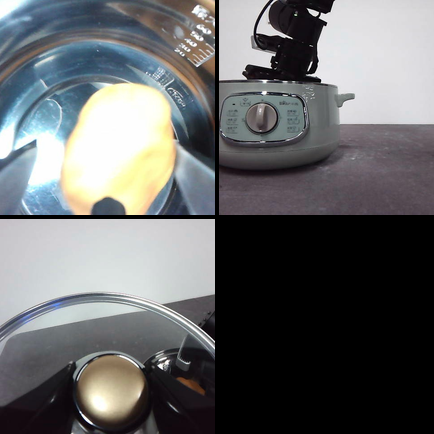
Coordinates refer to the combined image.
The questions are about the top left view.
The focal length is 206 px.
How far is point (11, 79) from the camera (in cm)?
14.0
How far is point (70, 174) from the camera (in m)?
0.101
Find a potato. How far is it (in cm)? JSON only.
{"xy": [119, 148], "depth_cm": 9.8}
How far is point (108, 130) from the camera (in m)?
0.100
